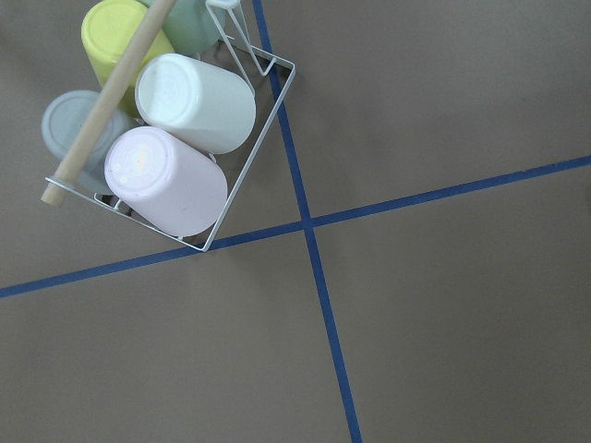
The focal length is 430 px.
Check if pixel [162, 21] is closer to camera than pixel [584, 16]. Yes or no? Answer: Yes
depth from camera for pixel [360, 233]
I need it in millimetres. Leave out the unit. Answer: 446
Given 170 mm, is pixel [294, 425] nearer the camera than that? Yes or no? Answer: No
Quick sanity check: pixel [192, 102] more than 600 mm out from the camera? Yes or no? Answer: No
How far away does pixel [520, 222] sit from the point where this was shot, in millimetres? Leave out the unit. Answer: 440
